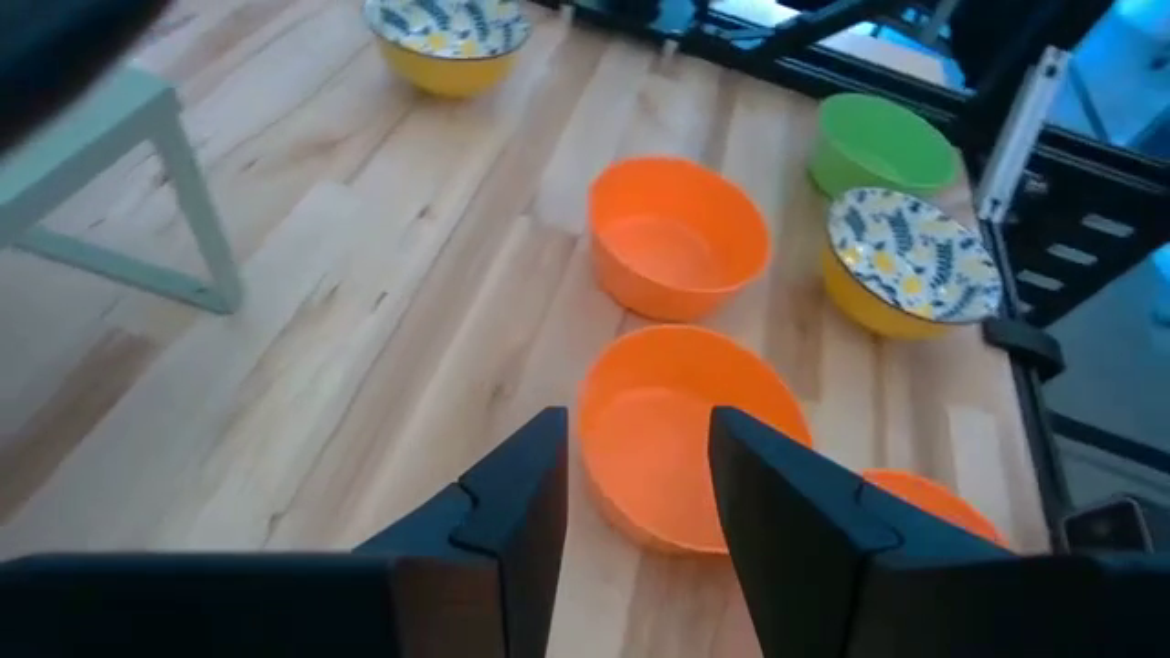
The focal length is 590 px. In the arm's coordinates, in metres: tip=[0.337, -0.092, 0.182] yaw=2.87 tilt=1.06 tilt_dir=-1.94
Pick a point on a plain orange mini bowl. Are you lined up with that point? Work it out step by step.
Plain orange mini bowl: pixel (677, 222)
Going straight down, the gripper lands: below the image
Offset right in the image ≈ 0.082 m
Offset up in the image ≈ 0.281 m
Image right, in the arm's axes = (cos(yaw), sin(yaw)) = (cos(2.87), sin(2.87)) = (-0.963, 0.268)
Image up, in the arm's axes = (-sin(yaw), cos(yaw)) = (-0.268, -0.963)
Move = offset right × image right + offset up × image up = 0.082 × (-0.963, 0.268) + 0.281 × (-0.268, -0.963) = (-0.154, -0.249) m
New position = tip + move = (0.337, -0.092) + (-0.154, -0.249) = (0.183, -0.341) m
Length of the move = √((-0.154)² + (-0.249)²) = 0.293 m
Lined up (within 0.02 m)? 0.293 ≥ 0.02, so no
